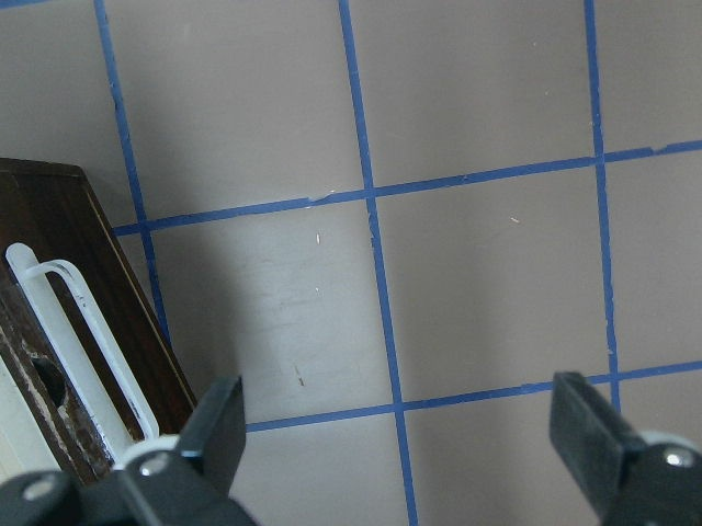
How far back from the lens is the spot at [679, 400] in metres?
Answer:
0.559
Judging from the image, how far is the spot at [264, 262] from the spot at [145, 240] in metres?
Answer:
0.124
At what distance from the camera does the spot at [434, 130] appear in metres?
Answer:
0.513
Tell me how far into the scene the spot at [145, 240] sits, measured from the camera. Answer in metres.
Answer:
0.525
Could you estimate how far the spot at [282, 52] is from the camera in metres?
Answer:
0.500
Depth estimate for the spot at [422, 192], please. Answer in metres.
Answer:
0.522
